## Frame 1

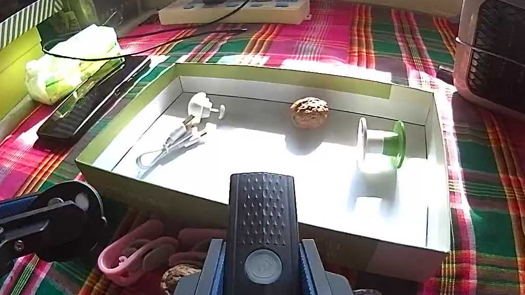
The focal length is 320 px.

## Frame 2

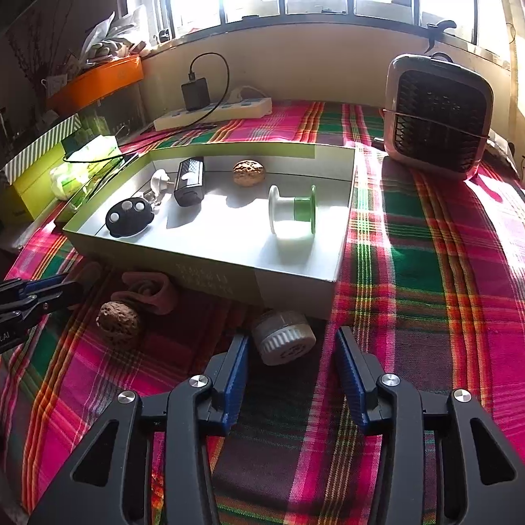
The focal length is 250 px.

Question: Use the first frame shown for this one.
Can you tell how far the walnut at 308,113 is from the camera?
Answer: Roughly 0.234 m.

